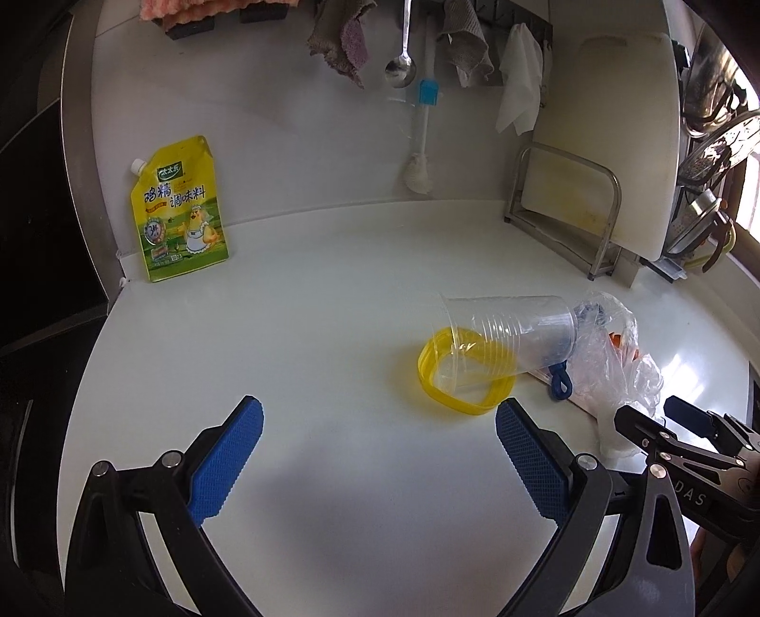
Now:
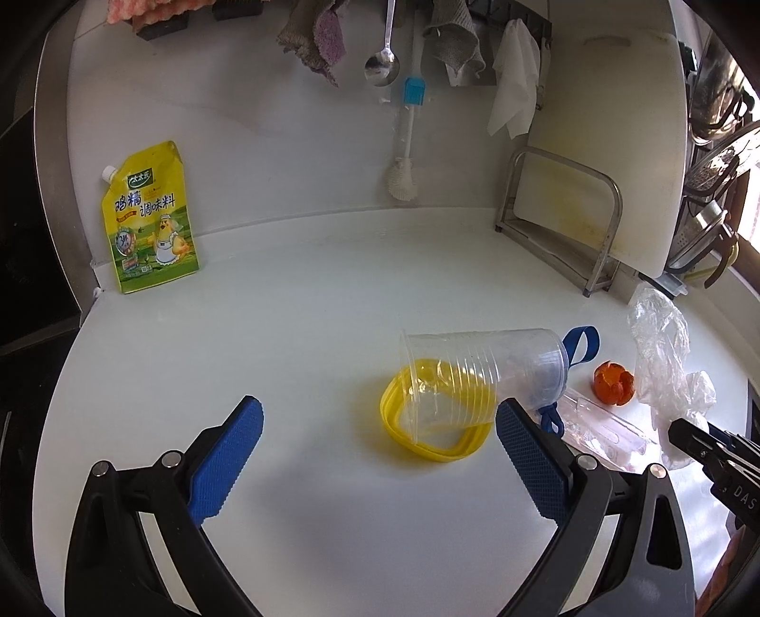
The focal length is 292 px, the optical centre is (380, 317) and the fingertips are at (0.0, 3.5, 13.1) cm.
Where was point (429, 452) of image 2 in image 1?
[464, 405]
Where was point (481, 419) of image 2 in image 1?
[506, 372]
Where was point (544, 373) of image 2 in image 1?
[557, 334]
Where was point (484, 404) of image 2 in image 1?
[509, 359]
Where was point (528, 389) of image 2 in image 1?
[541, 350]
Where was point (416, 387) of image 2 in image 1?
[454, 340]
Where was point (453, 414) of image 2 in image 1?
[484, 367]
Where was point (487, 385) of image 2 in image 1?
[511, 341]
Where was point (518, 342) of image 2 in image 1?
[535, 307]
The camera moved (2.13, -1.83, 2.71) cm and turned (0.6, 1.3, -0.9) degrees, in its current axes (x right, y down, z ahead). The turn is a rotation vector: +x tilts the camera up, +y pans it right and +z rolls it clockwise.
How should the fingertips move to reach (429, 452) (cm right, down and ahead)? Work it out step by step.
Same point in image 1: (464, 405)
Lens distortion: too large to triangulate
Estimated depth ≈ 16.1 cm
Right of the camera ≈ 3.0 cm
Down from the camera ≈ 8.2 cm
From the fingertips = (right, down, depth) - fingertips = (3.0, 8.2, 16.1) - (0.0, 3.5, 13.1) = (3.0, 4.7, 3.0) cm
Is that point where the fingertips would close? no
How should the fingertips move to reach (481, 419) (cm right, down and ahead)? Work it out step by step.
Same point in image 1: (506, 372)
Lens distortion: too large to triangulate
Estimated depth ≈ 14.6 cm
Right of the camera ≈ 5.5 cm
Down from the camera ≈ 5.6 cm
From the fingertips = (right, down, depth) - fingertips = (5.5, 5.6, 14.6) - (0.0, 3.5, 13.1) = (5.5, 2.1, 1.5) cm
Is that point where the fingertips would close? no
